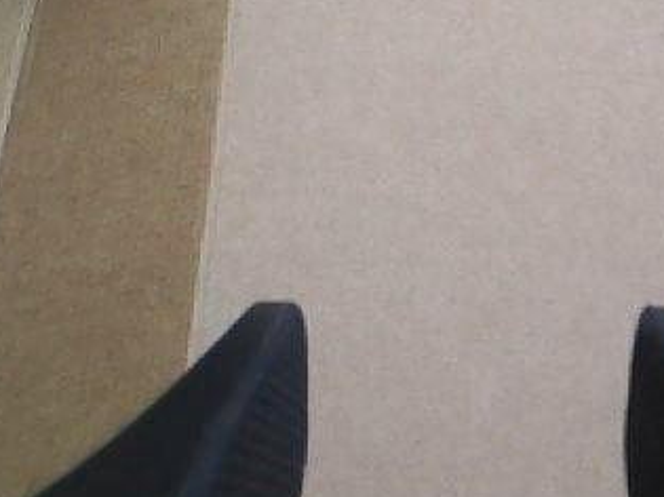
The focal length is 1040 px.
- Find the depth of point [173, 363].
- 13.3 inches.
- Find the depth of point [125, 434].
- 3.7 inches.
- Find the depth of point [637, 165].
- 14.0 inches.
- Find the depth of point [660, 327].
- 4.4 inches.
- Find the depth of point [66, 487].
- 3.4 inches.
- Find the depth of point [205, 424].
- 3.7 inches.
